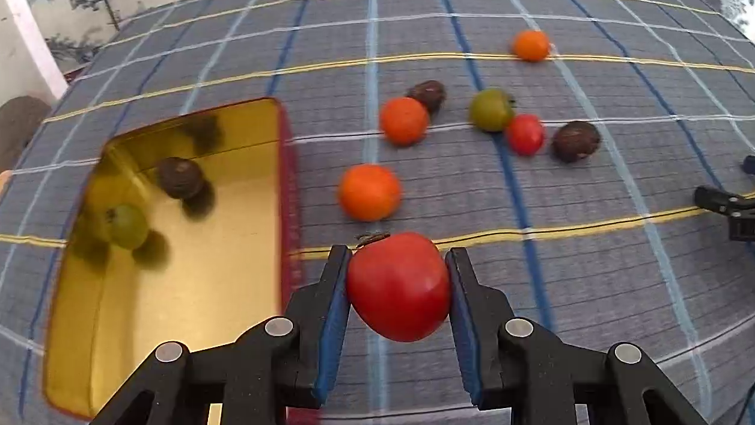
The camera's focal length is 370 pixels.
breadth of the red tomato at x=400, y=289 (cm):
2.9
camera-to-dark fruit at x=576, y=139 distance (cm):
25.6
